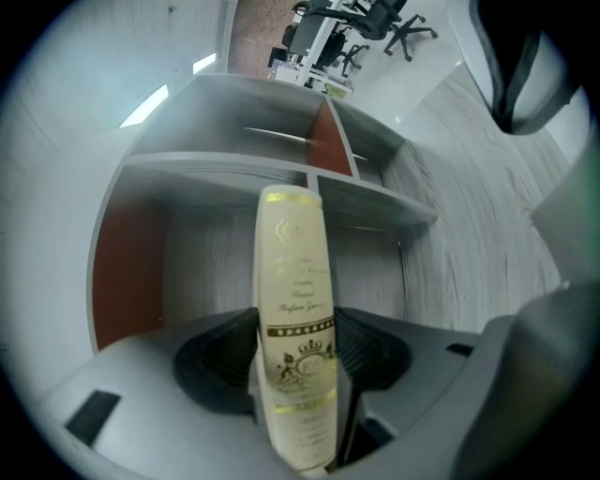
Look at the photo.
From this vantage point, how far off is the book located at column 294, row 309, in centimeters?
7.2 centimeters
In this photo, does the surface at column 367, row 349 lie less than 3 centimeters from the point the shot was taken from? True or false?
False
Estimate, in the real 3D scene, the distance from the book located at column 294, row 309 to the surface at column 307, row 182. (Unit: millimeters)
119 millimeters
